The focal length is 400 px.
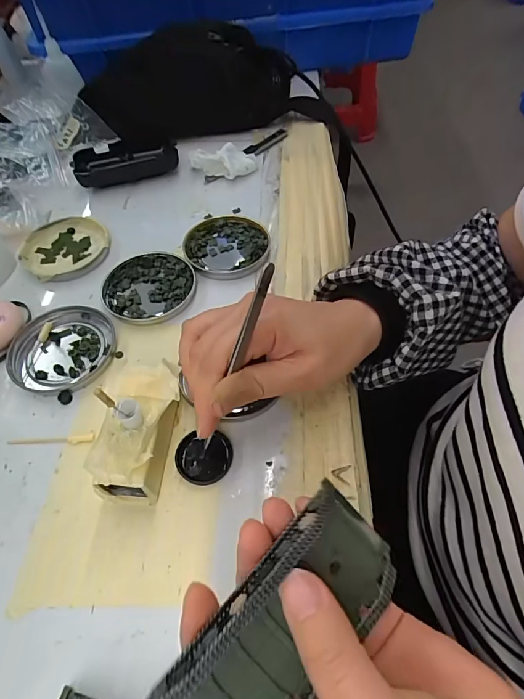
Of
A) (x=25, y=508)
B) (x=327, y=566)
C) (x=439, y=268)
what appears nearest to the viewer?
(x=327, y=566)

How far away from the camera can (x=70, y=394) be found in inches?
11.57

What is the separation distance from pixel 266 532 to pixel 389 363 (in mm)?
161

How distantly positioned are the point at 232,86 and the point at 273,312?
43.6 centimetres

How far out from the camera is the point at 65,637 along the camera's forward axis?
0.695 ft

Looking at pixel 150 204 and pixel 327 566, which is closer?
pixel 327 566

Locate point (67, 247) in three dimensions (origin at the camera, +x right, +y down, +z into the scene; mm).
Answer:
(-188, -98, 388)

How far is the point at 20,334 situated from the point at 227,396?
0.20 m

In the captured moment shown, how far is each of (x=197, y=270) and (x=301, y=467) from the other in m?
0.20

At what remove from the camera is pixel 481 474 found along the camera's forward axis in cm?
23.9

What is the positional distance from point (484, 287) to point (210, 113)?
47.5 cm

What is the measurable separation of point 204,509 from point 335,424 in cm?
10.1

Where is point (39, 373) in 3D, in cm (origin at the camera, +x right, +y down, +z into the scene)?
(-16.9, 1.8, 30.4)

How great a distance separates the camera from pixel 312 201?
0.42 metres

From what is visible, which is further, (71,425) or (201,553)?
(71,425)

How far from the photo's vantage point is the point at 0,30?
0.58 m

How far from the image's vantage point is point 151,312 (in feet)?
1.11

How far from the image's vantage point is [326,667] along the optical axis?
12.6cm

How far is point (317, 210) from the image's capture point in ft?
1.35

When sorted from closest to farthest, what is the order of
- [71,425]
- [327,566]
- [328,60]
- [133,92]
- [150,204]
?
[327,566] < [71,425] < [150,204] < [133,92] < [328,60]

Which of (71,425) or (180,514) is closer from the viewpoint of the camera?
(180,514)

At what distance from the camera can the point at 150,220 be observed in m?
0.43

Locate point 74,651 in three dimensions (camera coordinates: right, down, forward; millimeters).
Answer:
(-97, 156, 208)
